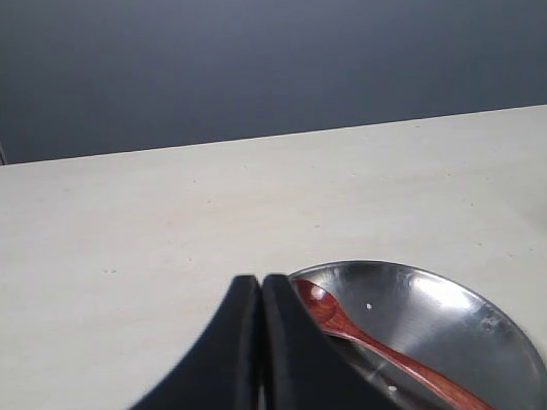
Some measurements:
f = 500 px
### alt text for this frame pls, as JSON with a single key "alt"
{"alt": "Dark gripper fingers in front of a shiny metal bowl or pan holding a red spoon-like utensil, on a pale tabletop"}

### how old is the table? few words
can't tell from the photo

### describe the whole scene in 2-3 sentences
A pale, mostly empty tabletop fills most of the view, with a plain dark blue-grey background behind it. At the lower right is a round, shiny metal bowl or pan with a red spoon-like utensil lying in it. Dark gripper fingers point in from the bottom edge, overlapping the left side of the metal container.

### Along the optical axis, what's the offset from the spot at (43,387) to the spot at (416,223)? Report lengths in inches.
Approximately 5.9 in.

